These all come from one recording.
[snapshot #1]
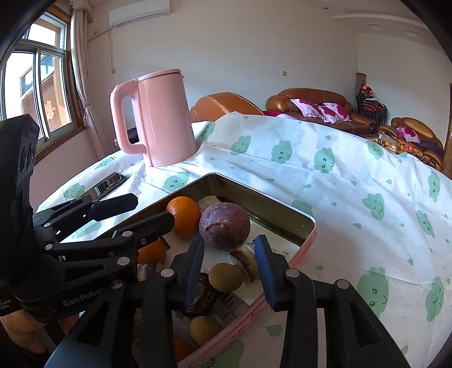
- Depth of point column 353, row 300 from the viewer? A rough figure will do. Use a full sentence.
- From the lens, point column 353, row 300 is about 5cm away.
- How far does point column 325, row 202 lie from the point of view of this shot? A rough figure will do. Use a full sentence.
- From the viewpoint of this photo, point column 325, row 202 is 22cm away.
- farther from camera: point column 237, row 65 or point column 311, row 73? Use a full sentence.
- For point column 237, row 65 versus point column 311, row 73, the deeper object is point column 311, row 73.
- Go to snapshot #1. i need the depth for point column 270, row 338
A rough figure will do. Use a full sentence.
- Relative to the camera, point column 270, row 338 sits at a depth of 10cm.
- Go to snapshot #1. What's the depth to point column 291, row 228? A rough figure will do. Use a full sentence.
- In camera coordinates, point column 291, row 228 has a depth of 17cm.
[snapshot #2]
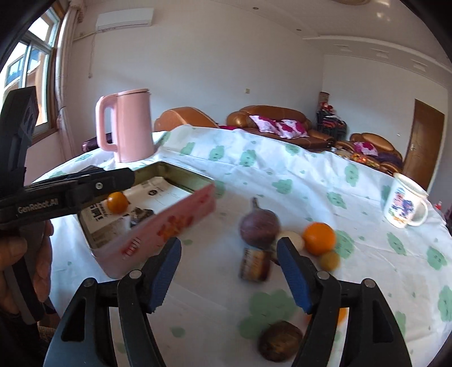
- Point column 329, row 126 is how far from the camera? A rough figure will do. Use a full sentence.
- The estimated depth of point column 329, row 126 from the camera is 329cm.
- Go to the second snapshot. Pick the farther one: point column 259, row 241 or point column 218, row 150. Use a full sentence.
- As for point column 259, row 241 and point column 218, row 150, the farther away is point column 218, row 150.
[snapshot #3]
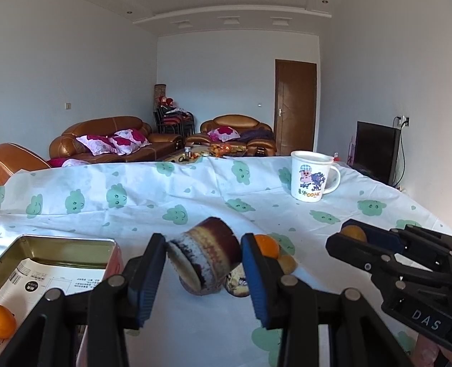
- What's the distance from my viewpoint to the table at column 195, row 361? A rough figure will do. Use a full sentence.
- The range from the camera to the table at column 195, row 361 is 13cm.
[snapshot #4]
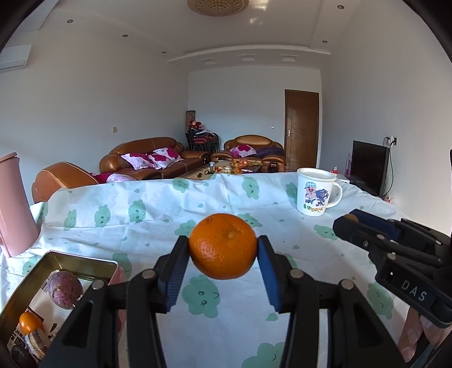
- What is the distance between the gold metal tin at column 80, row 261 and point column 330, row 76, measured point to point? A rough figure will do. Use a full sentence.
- Measured point to point, the gold metal tin at column 80, row 261 and point column 330, row 76 are 432cm apart.
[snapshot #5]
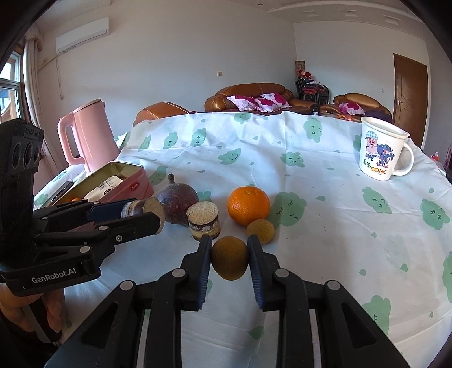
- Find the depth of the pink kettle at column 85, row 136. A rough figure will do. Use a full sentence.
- The camera is separated from the pink kettle at column 85, row 136 by 37cm.
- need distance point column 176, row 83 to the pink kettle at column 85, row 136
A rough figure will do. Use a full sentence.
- As the crow flies, point column 176, row 83 to the pink kettle at column 85, row 136 is 238cm.
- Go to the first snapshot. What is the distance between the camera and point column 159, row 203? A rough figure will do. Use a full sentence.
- By my estimate, point column 159, row 203 is 19cm from the camera.
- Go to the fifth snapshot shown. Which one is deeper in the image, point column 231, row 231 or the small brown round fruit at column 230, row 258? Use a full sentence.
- Between the small brown round fruit at column 230, row 258 and point column 231, row 231, the object deeper in the scene is point column 231, row 231.
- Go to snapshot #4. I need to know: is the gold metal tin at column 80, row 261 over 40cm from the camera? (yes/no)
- No.
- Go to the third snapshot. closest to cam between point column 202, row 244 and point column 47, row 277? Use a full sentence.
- Of point column 202, row 244 and point column 47, row 277, the shallower in depth is point column 202, row 244.
